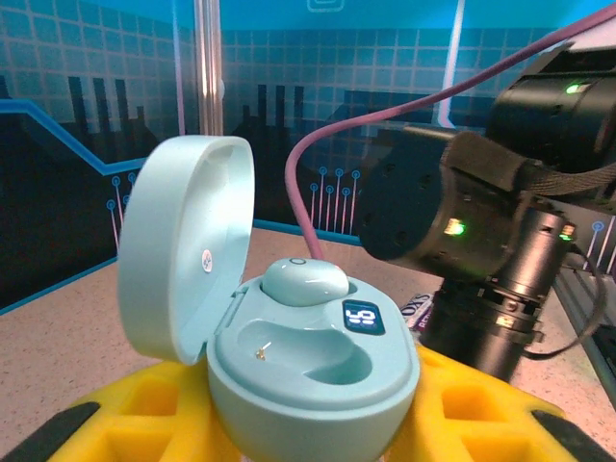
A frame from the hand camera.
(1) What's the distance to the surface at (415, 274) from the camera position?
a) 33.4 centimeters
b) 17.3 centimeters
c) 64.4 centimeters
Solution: c) 64.4 centimeters
